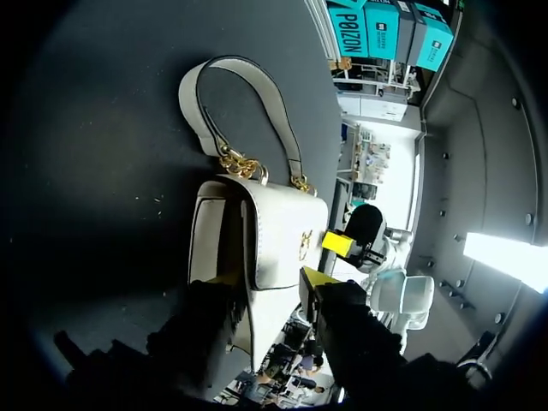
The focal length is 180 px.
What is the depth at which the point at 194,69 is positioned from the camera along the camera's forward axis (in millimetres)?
72

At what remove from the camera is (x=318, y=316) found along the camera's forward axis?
0.071 m

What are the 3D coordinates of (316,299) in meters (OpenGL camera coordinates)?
(0.021, -0.046, -0.078)

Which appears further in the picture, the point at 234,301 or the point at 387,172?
the point at 387,172

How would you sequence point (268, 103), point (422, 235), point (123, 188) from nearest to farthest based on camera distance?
point (123, 188), point (268, 103), point (422, 235)

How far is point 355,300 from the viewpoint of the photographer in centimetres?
7.1

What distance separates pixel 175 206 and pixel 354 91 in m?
4.275

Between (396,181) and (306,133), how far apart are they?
522.0 centimetres

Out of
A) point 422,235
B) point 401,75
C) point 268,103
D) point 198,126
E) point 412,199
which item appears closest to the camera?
point 198,126

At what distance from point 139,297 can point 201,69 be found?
0.431ft

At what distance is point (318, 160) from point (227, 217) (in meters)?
0.326

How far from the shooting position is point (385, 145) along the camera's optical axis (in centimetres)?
425.7

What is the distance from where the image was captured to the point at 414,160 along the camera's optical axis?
3945 mm

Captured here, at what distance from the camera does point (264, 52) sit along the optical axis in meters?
0.134

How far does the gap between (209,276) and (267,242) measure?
0.047m

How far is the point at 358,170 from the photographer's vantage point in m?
4.495

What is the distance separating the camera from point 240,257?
100 millimetres

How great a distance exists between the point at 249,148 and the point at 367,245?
0.869 feet

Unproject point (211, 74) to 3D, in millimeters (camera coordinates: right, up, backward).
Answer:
(-41, 86, -93)

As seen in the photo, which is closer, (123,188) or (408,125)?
(123,188)

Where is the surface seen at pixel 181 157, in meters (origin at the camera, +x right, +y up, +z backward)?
(-0.053, 0.027, -0.093)

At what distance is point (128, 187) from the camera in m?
0.066

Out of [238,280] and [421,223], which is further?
[421,223]
